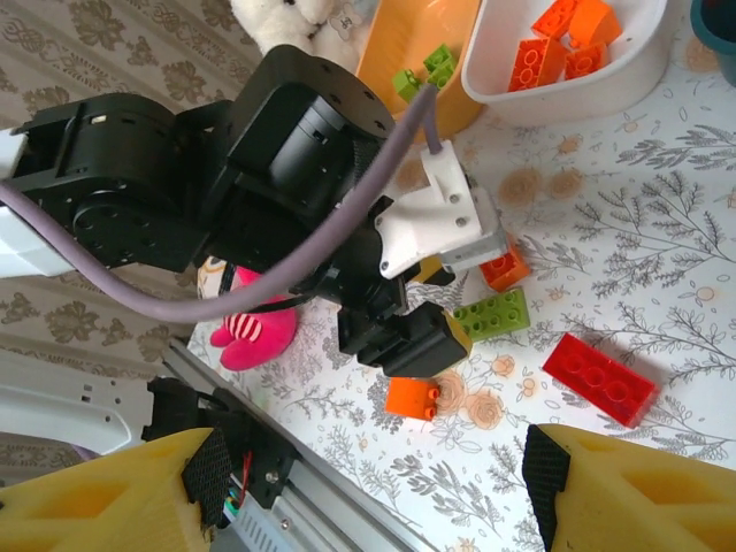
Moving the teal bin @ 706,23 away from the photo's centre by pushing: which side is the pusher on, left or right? left
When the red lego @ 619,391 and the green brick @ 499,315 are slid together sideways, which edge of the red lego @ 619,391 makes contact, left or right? left
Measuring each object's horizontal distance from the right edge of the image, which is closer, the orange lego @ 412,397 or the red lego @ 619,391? the red lego
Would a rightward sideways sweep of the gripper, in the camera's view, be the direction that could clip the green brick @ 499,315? yes
